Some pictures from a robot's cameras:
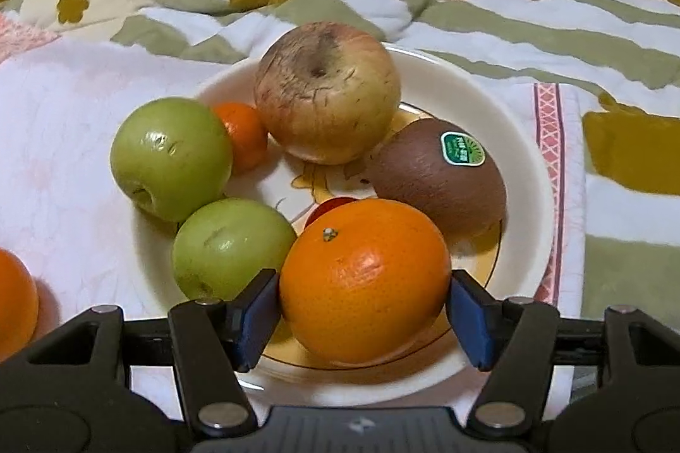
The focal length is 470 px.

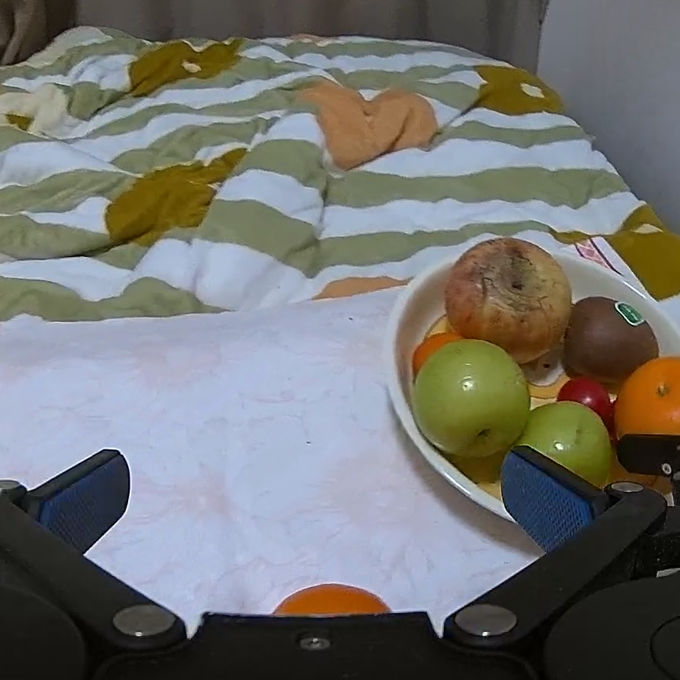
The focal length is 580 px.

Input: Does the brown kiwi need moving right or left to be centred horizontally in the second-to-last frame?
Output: left
